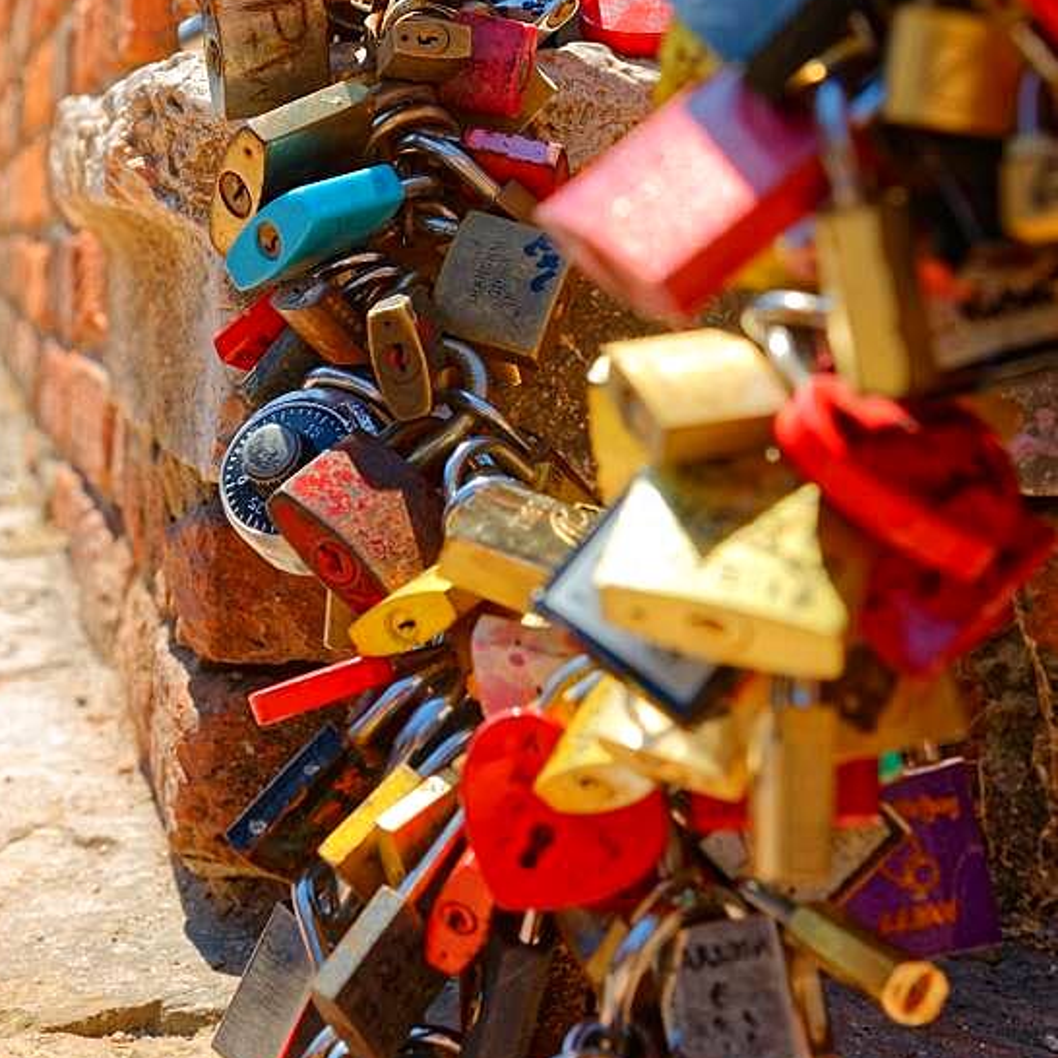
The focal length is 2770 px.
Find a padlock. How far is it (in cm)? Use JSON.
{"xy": [869, 270], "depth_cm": 47.3}
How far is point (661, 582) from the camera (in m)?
0.50
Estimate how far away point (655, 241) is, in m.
0.48
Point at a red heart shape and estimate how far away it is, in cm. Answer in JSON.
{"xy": [545, 834], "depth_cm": 57.1}
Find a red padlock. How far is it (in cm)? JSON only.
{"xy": [688, 196], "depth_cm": 48.1}
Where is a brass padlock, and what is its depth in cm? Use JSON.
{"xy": [733, 566], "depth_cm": 50.3}
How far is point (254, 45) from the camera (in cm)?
73.3
